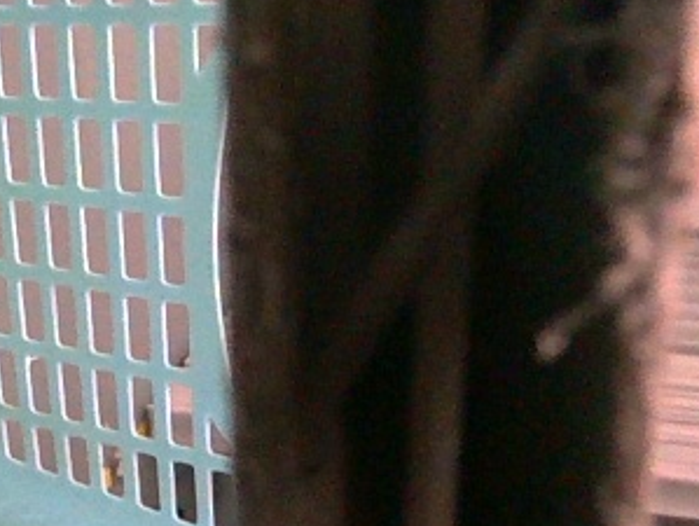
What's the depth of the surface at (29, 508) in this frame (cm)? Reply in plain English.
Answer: Measured from the camera, the surface at (29, 508) is 32.2 cm away.
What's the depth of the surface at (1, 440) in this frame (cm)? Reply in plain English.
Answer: Measured from the camera, the surface at (1, 440) is 33.7 cm away.
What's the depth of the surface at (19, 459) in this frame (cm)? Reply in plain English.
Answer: Measured from the camera, the surface at (19, 459) is 33.5 cm away.
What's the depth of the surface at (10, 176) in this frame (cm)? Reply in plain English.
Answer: Measured from the camera, the surface at (10, 176) is 30.5 cm away.
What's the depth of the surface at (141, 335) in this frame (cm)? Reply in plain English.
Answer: Measured from the camera, the surface at (141, 335) is 29.4 cm away.
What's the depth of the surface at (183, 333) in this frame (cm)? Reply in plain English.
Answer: Measured from the camera, the surface at (183, 333) is 28.7 cm away.
